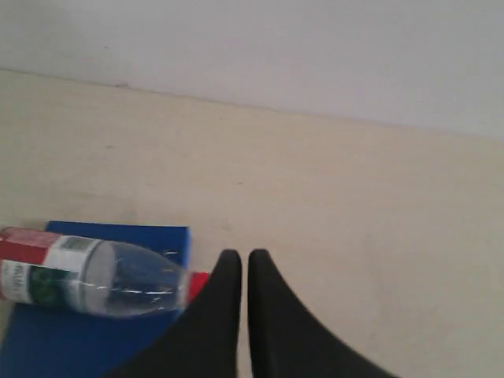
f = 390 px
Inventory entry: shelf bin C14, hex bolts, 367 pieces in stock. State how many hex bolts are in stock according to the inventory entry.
There are 367 pieces of hex bolts in stock.
Could you work out how far sideways the hand needs to shift to line up with the point located at <71, 346>? Tell me briefly.
15.1 centimeters to the left, more or less.
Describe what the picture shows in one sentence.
A clear bottle with red parts lies on a flat blue object on a pale tabletop, with a dark gripper reaching in from the bottom edge.
quick check: the bottle located at <86, 275> left or right of the tool tip
Tell me briefly.
Hmm, left.
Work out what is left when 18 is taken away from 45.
27
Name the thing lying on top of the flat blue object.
A clear bottle with red parts
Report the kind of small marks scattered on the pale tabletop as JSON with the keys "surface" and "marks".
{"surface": "tabletop", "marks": "small dark specks"}
